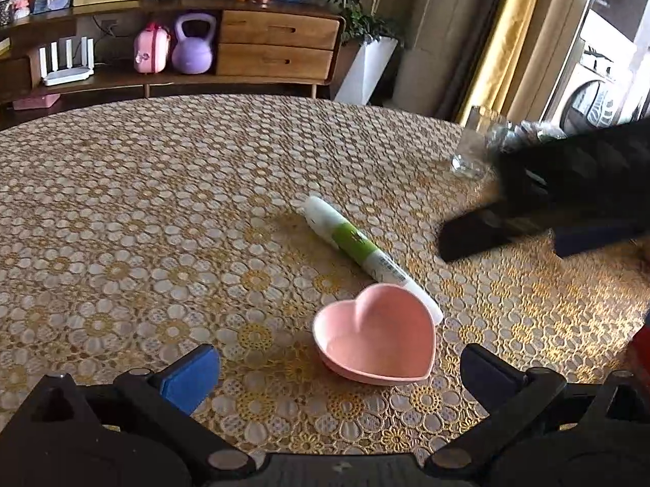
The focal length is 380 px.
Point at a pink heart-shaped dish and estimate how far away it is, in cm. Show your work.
Location: (376, 338)
Edge pixels: (313, 334), (435, 334)
Span in pixels = 435 - 313 = 122 px
Real span ≈ 7.1 cm
Distance = focal length · real span / span in pixels = 380 · 7.1 / 122 = 22.1 cm
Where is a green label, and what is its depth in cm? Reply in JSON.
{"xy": [348, 237], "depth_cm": 27.9}
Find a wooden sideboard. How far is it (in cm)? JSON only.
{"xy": [274, 42], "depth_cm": 138.6}
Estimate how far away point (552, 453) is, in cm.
5.5
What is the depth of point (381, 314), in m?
0.23
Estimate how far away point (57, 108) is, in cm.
129.6
